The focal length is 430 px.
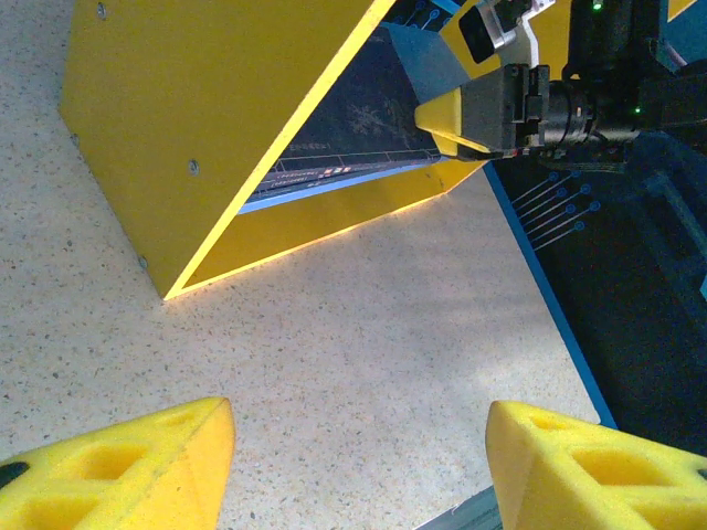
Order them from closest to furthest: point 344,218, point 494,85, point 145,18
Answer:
point 145,18 → point 494,85 → point 344,218

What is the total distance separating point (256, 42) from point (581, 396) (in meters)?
0.713

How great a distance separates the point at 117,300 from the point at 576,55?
42.9 cm

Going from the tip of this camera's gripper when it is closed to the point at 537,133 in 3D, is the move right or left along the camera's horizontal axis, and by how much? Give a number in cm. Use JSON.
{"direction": "right", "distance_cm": 14.0}

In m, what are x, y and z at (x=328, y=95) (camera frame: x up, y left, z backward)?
(0.128, 0.019, -0.326)

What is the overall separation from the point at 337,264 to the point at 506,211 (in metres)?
0.492

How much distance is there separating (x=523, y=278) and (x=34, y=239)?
2.265 ft

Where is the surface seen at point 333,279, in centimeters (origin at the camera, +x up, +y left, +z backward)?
(-1.7, 2.3, -48.6)

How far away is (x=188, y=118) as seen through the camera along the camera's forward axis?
0.848ft

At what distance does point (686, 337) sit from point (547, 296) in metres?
0.213

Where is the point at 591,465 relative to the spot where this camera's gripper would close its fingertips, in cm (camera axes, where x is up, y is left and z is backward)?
(0.2, -3.7, 2.4)

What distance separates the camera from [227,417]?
89 mm

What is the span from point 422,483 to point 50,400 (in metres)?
0.336

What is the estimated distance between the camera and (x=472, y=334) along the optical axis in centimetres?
59.3

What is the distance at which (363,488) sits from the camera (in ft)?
1.284

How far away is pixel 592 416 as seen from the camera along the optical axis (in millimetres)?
681

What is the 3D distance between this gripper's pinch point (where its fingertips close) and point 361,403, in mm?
355

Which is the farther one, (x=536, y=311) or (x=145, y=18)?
(x=536, y=311)

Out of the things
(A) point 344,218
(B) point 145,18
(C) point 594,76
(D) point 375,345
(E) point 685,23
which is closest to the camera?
(B) point 145,18

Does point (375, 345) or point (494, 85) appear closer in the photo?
point (494, 85)

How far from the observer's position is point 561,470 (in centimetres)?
6.1

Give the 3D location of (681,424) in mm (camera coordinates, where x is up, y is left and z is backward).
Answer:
(-249, -509, -661)

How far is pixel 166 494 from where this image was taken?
0.063 m

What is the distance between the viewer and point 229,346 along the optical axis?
37.8 centimetres

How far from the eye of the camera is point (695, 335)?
0.648 metres

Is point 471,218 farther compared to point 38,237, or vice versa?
point 471,218

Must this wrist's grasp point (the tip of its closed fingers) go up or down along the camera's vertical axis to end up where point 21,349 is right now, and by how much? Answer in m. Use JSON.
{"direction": "down", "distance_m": 0.024}
